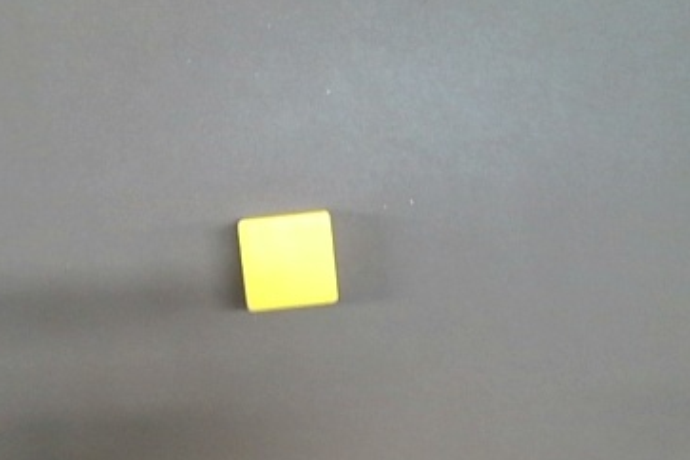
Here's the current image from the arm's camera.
Operator: From where this photo was taken, how far away is the yellow block at [287, 251]? [meters]
Robot: 0.393 m
Operator: how wide the yellow block at [287, 251] is? [meters]
Robot: 0.050 m
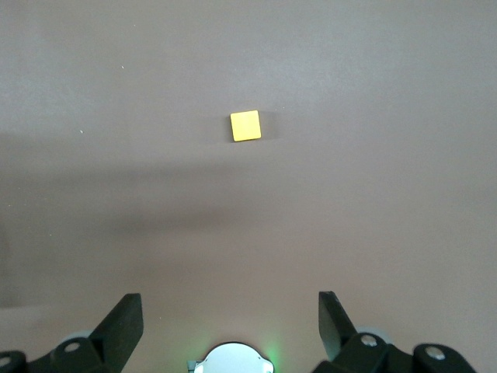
Operator: From where this photo was taken, how far away is the yellow block at [245, 126]? [meters]
Robot: 0.542 m
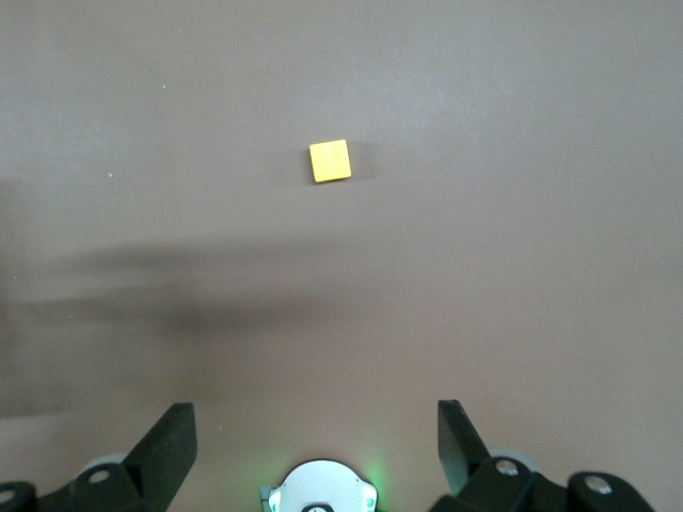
Operator: From where this photo was taken, how far away is the yellow block at [331, 162]? [meters]
Robot: 0.554 m
